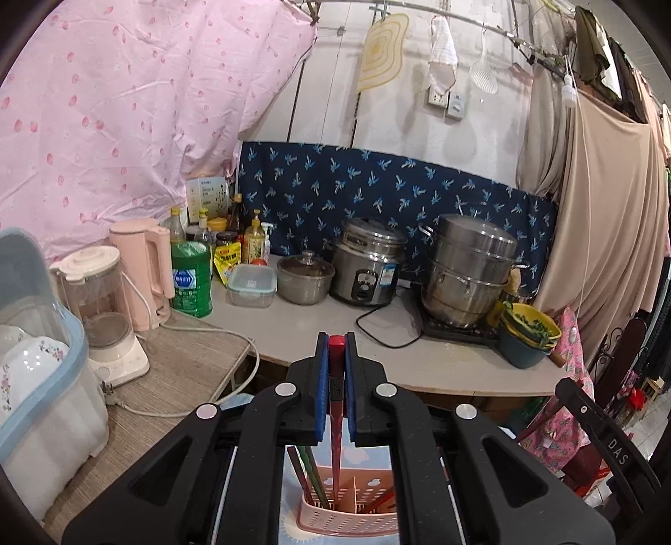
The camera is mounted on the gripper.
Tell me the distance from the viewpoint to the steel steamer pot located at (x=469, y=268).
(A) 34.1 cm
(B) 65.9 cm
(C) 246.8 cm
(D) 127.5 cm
B
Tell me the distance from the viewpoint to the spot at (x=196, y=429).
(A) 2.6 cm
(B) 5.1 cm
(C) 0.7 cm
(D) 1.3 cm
B
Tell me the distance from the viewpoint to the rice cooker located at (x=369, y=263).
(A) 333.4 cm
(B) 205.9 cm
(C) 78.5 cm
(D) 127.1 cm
C
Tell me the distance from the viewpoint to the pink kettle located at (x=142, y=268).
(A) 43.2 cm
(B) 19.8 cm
A
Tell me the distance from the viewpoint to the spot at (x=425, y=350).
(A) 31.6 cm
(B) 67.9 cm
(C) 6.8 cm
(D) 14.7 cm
B
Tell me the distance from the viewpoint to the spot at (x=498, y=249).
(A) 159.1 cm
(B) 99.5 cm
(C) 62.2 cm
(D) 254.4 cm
C
